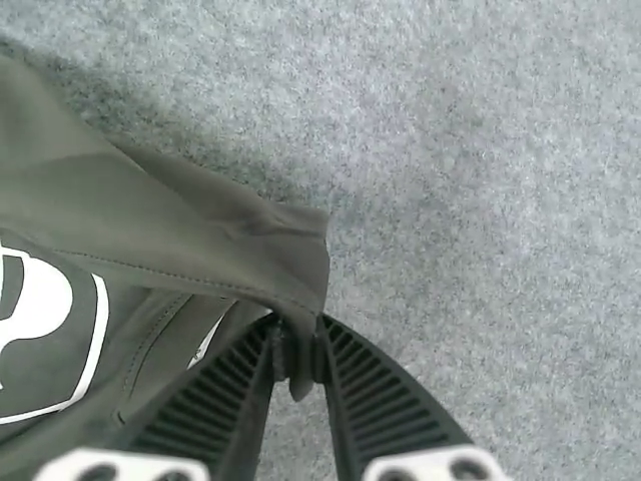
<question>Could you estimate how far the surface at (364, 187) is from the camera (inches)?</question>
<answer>Approximately 10 in</answer>
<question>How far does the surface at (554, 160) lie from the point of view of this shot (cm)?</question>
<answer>Approximately 31 cm</answer>
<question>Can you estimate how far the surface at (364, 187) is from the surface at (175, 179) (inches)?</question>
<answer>Approximately 4 in</answer>
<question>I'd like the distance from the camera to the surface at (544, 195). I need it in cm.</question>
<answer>Approximately 31 cm</answer>
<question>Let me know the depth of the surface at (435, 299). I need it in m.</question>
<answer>Approximately 0.28 m</answer>
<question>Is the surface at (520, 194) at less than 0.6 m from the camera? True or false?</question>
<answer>True</answer>
